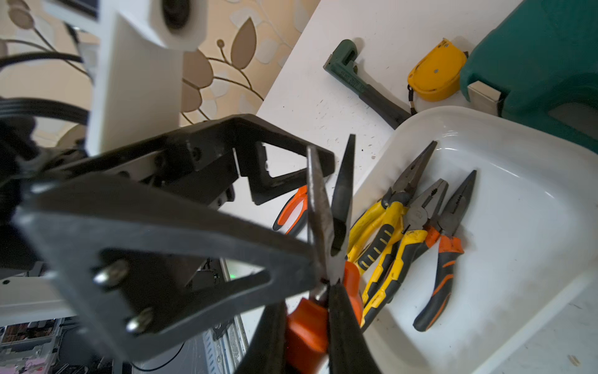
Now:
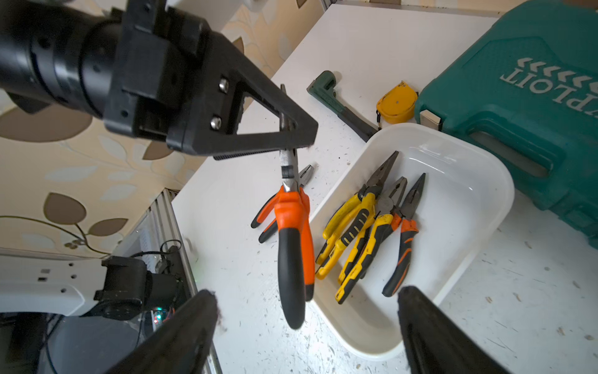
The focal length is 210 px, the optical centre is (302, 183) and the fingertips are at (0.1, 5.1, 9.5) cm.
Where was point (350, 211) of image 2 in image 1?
[373, 221]
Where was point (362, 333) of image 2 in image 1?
[388, 369]
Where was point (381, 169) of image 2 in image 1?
[411, 168]
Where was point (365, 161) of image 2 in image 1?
[391, 157]
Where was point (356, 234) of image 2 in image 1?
[382, 248]
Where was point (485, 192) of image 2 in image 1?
[574, 201]
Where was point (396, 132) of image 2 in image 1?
[433, 119]
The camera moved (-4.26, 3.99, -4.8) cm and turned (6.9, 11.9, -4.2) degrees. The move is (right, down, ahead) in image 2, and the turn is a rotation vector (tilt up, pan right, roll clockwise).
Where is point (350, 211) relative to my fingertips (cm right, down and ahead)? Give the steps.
Match in image 1: (373, 221)
Lens distortion: small
With the camera's turn undone = (373, 221) rotated by (-6.9, -11.9, 4.2) degrees = (325, 249)
Disparity in y = 249 - 211 = 38 px
Pixels from centre = 249 - 183 = 66 px
Depth = (focal length × move down - pixels from centre × move ahead) / disparity = (210 × 3.99 - 66 × (-4.8)) / 38 = (837.9 - (-316.8)) / 38 = 1154.7 / 38 = 30.4 cm
Right of the camera ≈ 7.0 cm
Down from the camera ≈ 3.9 cm
From the fingertips = (right, down, depth) - fingertips = (7.0, 3.9, 30.4) - (0.1, 5.1, 9.5) = (6.9, -1.2, 20.9) cm
Would closing now pinch that exact spot? no
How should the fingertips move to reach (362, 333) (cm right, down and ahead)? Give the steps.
Match in image 1: (388, 369)
Lens distortion: small
With the camera's turn undone = (388, 369) rotated by (-6.9, -11.9, 4.2) degrees = (332, 411)
Disparity in y = 411 - 333 = 78 px
Pixels from centre = 411 - 183 = 228 px
Depth = (focal length × move down - pixels from centre × move ahead) / disparity = (210 × 3.99 - 228 × (-4.8)) / 78 = (837.9 - (-1094.4)) / 78 = 1932.3 / 78 = 24.8 cm
Right of the camera ≈ 7.0 cm
Down from the camera ≈ 16.6 cm
From the fingertips = (right, down, depth) - fingertips = (7.0, 16.6, 24.8) - (0.1, 5.1, 9.5) = (6.9, 11.5, 15.3) cm
Would closing now pinch that exact spot? no
